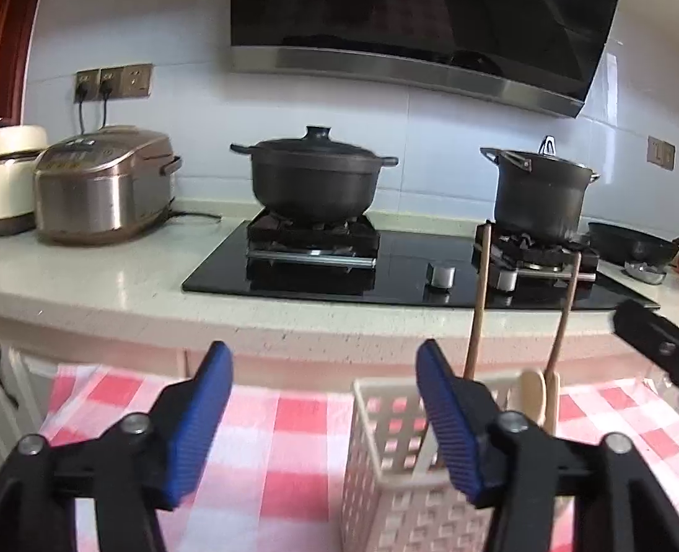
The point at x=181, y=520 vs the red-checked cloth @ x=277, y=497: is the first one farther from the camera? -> nope
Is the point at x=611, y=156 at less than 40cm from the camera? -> nope
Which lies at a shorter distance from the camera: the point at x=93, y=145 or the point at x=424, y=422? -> the point at x=424, y=422
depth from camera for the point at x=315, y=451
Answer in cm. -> 35.2cm
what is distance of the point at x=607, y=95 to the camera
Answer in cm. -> 89.3cm
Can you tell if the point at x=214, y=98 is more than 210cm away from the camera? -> nope
